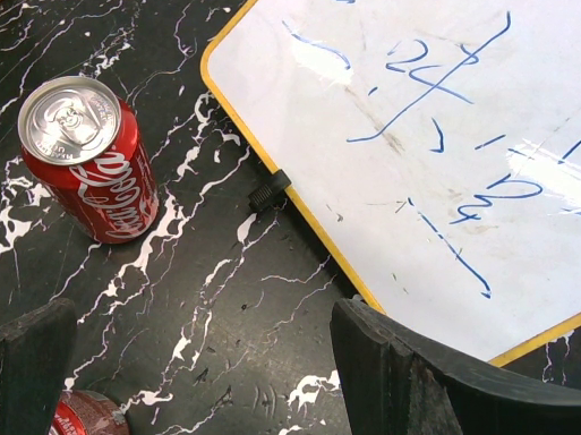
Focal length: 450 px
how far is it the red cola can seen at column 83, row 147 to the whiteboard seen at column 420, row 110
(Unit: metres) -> About 0.203 metres, straight-line.
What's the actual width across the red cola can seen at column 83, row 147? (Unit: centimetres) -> Approximately 6.1 centimetres.
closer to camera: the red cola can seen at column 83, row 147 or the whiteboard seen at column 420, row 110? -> The red cola can is closer.
